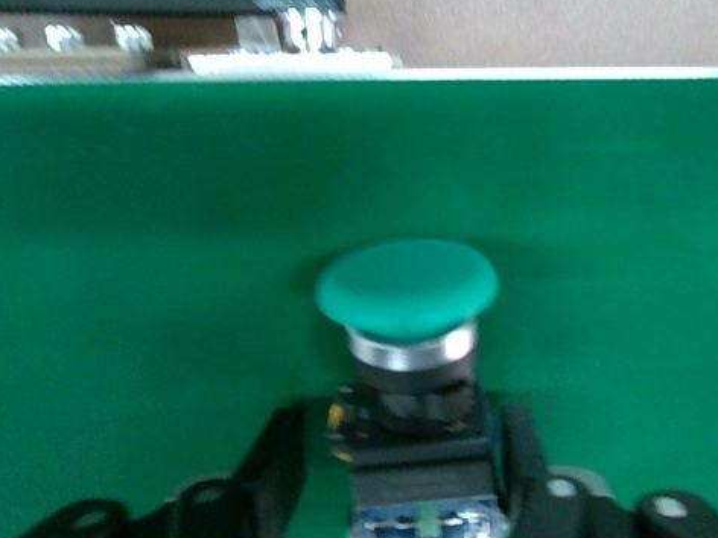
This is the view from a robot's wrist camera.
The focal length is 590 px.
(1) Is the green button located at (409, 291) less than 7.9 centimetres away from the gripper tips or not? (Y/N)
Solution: Y
